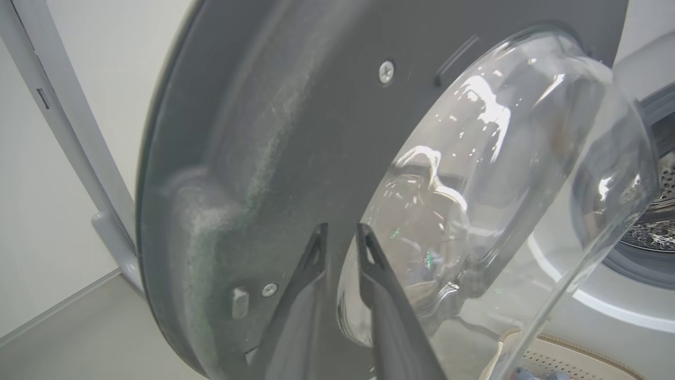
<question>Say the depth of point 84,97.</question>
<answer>35 cm</answer>
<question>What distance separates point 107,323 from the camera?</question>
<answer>45 cm</answer>
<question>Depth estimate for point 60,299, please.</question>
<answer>46 cm</answer>
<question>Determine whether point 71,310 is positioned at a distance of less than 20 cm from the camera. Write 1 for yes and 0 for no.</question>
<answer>0</answer>
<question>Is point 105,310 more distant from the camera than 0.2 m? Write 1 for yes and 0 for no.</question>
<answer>1</answer>
